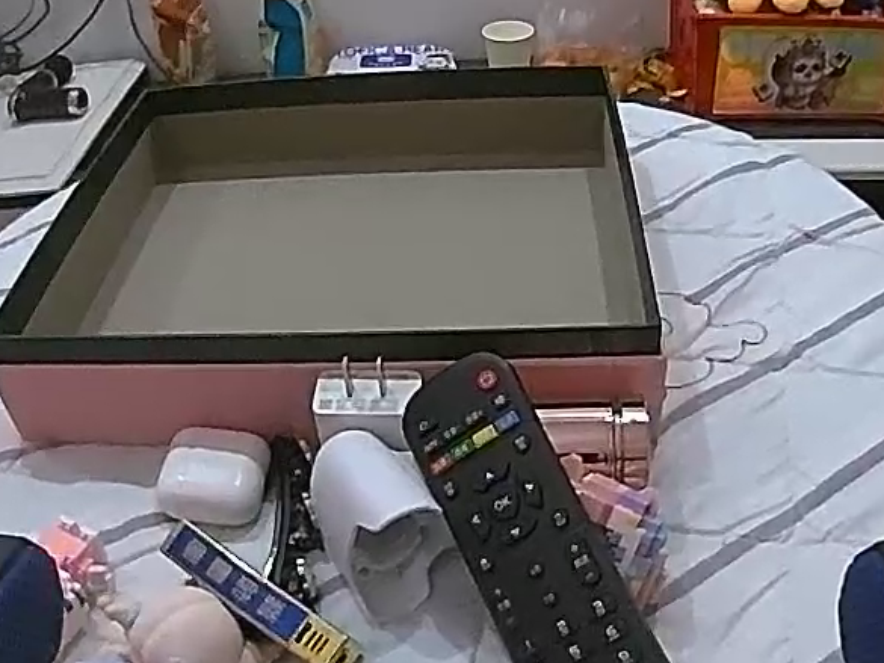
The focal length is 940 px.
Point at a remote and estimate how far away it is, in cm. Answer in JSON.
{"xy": [547, 580], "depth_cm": 27.9}
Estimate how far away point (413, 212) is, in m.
0.511
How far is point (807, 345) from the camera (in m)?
0.402
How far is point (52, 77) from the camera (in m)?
1.342
